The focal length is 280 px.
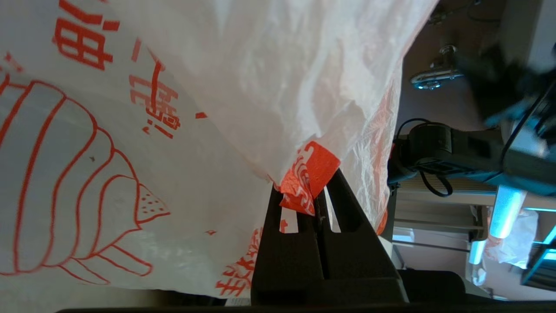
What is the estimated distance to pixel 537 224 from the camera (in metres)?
1.378

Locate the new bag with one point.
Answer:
(182, 108)
